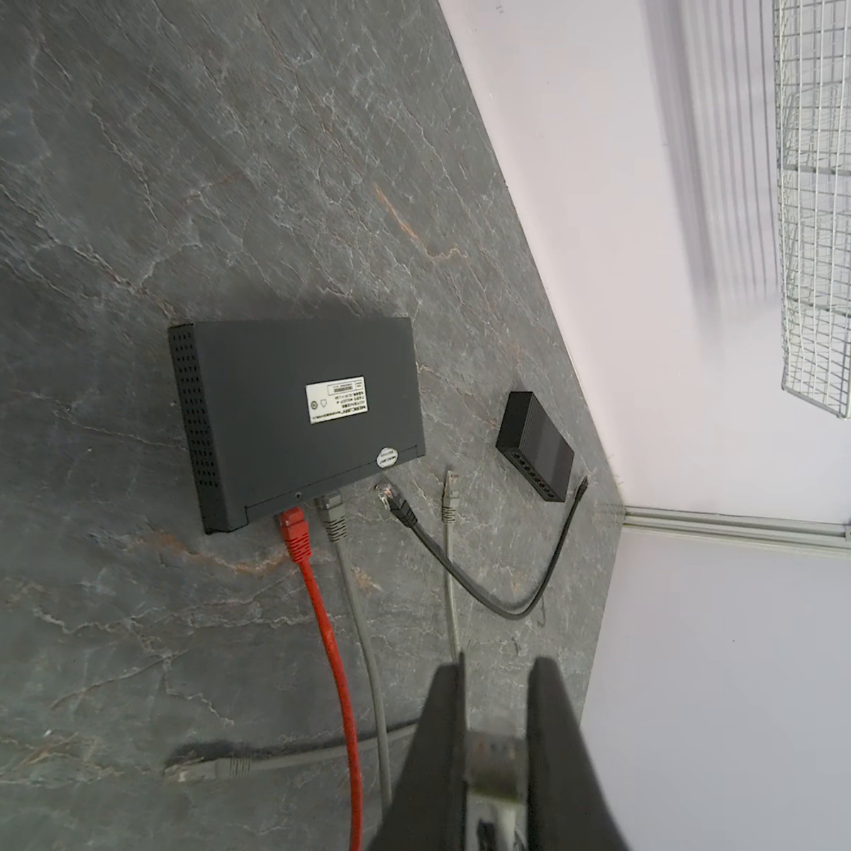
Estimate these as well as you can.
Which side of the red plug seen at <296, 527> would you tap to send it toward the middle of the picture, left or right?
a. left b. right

a

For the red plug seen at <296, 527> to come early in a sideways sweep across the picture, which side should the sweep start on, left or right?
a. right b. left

b

